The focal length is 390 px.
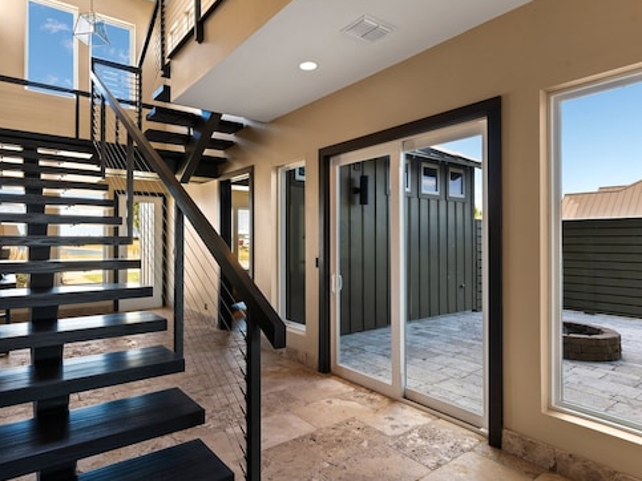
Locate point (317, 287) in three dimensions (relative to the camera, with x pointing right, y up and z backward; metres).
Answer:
(-0.06, -0.50, -4.17)

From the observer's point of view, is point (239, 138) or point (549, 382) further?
point (239, 138)

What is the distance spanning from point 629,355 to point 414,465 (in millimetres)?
1443

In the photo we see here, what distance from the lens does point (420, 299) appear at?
4.48m

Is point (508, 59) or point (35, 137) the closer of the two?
point (508, 59)

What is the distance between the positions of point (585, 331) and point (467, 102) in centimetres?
169

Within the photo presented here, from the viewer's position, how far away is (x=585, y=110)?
2585 mm

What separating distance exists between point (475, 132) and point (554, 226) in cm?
88

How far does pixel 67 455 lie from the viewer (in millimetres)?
1407

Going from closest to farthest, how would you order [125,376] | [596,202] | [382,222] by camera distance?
[125,376], [596,202], [382,222]

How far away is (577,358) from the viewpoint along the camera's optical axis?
2.61m

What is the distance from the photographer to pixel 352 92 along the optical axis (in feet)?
12.4

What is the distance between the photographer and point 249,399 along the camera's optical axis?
1.37m

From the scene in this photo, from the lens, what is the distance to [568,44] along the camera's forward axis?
8.15ft

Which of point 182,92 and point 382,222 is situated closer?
point 182,92

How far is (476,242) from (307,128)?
2051 millimetres

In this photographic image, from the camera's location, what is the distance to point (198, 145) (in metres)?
4.68

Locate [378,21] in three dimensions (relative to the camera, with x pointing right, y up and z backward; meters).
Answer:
(0.37, 1.45, -2.71)

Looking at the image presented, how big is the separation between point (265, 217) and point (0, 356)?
3.52 meters

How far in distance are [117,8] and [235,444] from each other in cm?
760

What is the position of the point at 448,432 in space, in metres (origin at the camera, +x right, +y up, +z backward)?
(0.90, -1.38, -2.91)

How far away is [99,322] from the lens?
2.06 meters

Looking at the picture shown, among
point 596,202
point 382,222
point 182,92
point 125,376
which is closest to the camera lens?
point 125,376
